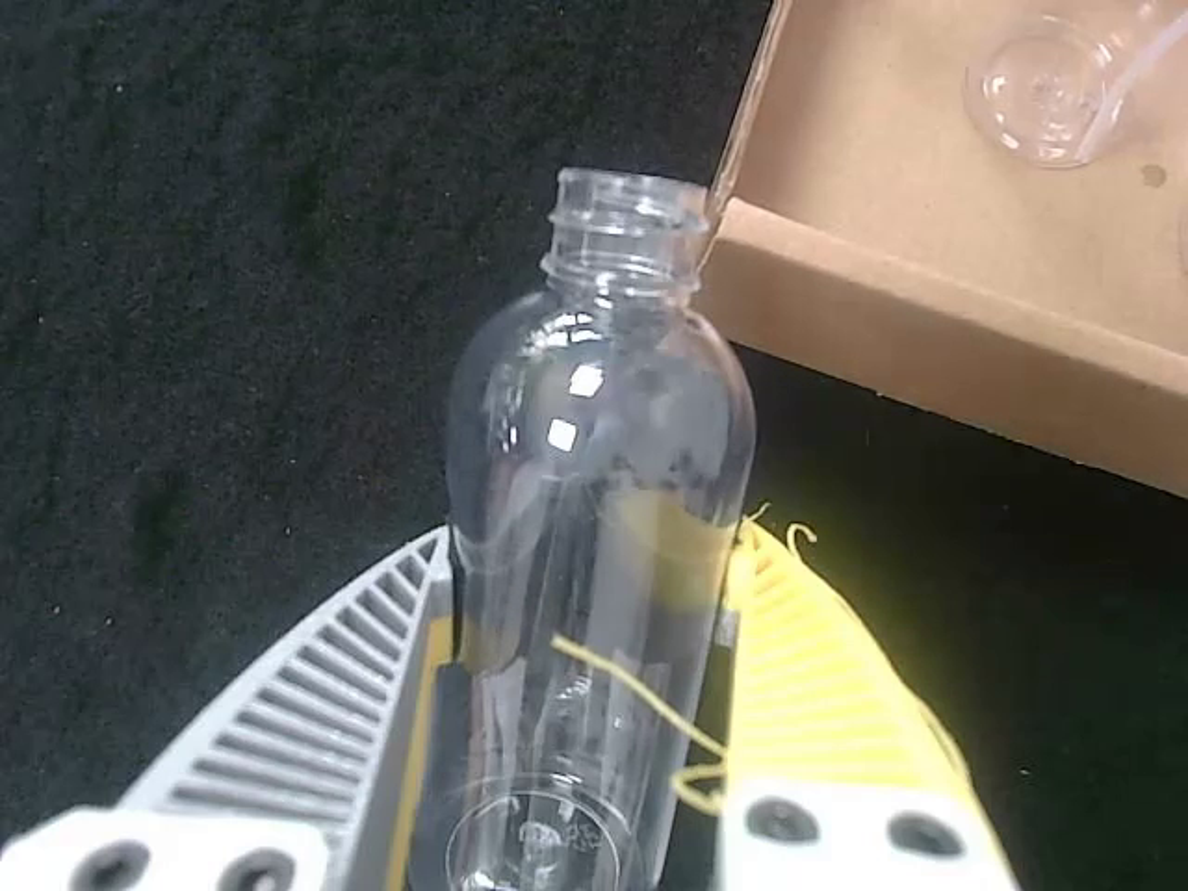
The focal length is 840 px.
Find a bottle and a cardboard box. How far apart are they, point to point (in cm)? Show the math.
Bottle: at (600, 450), depth ≈ 10.4 cm
Cardboard box: at (1073, 357), depth ≈ 14.9 cm
Difference across the image ≈ 8.6 cm
Depth difference = 14.9 − 10.4 = 4.5 cm
Distance = √(difference across the image² + depth difference²) = √(8.6² + 4.5²) = 9.7 cm
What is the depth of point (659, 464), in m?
0.106
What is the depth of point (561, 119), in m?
0.207
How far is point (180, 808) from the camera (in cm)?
7.8
